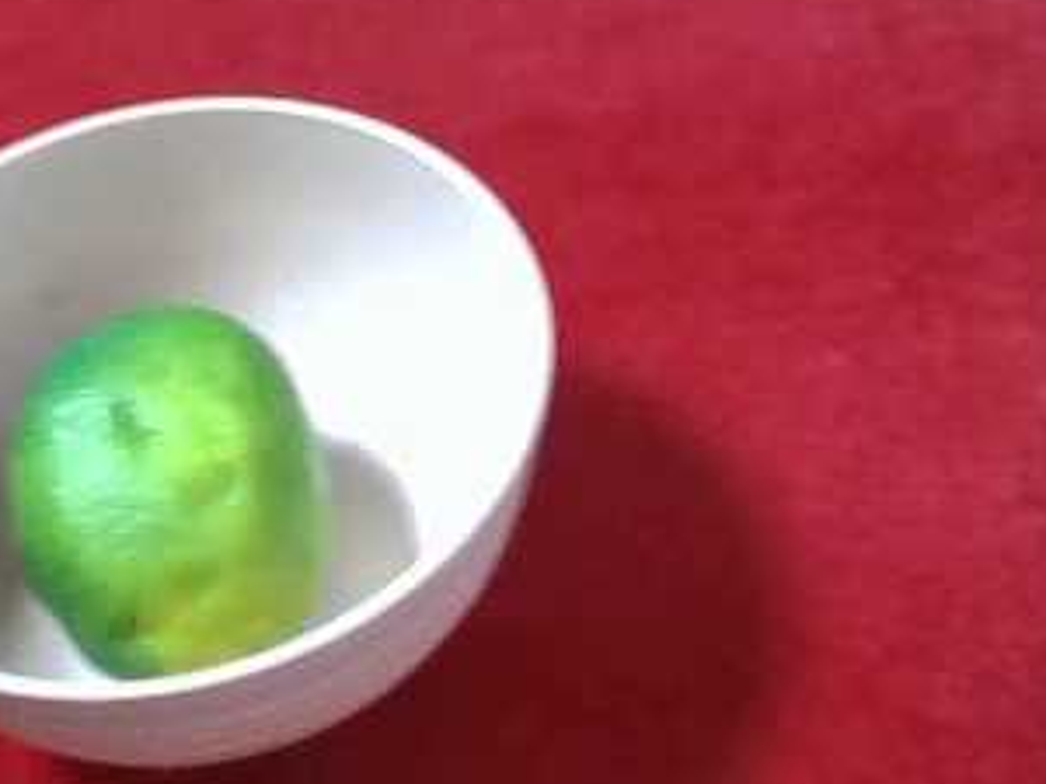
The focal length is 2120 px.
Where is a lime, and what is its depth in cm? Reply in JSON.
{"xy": [169, 486], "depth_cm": 40.5}
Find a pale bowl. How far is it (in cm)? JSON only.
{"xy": [430, 238], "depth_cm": 44.3}
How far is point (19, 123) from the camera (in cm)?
55.6
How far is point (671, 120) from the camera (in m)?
0.533
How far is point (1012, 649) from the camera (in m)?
0.428
